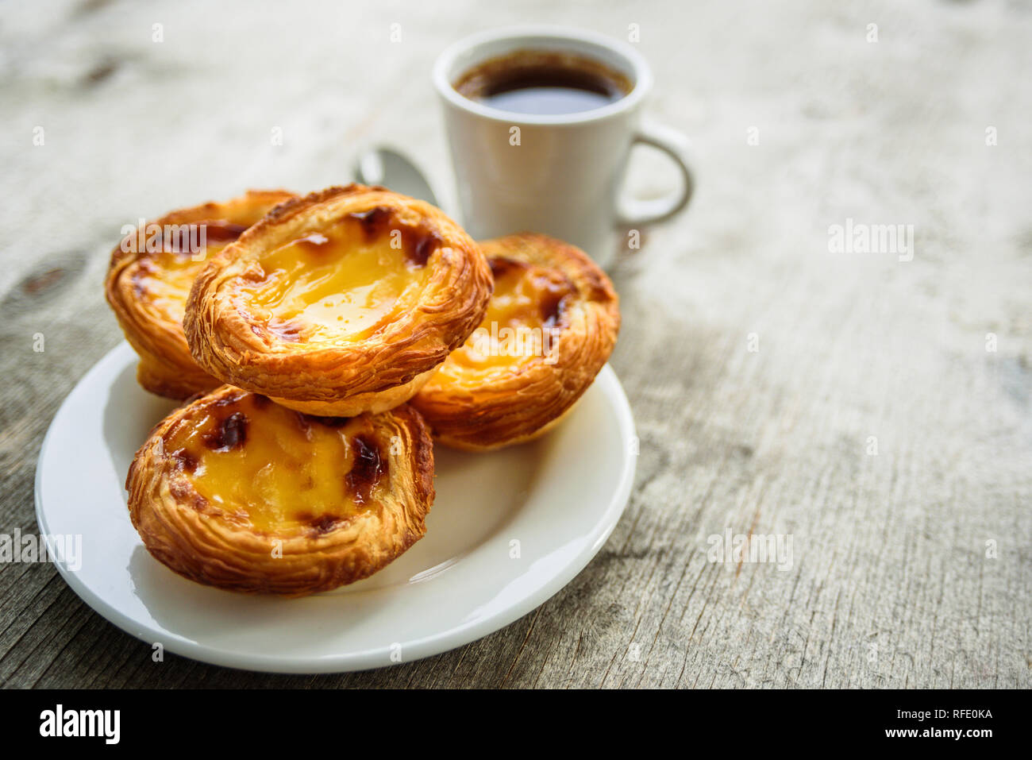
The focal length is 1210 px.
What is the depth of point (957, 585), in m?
0.33
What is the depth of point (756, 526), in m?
0.35
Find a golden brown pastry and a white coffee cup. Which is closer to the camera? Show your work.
Golden brown pastry: pixel (339, 301), depth ≈ 30.9 cm
White coffee cup: pixel (553, 148), depth ≈ 39.6 cm
Depths: 30.9 < 39.6
Closer to the camera: golden brown pastry
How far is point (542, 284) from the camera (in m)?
0.35
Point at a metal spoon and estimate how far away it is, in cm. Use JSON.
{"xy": [393, 174], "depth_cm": 45.0}
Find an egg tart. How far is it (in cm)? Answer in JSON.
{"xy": [279, 492], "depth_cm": 29.2}
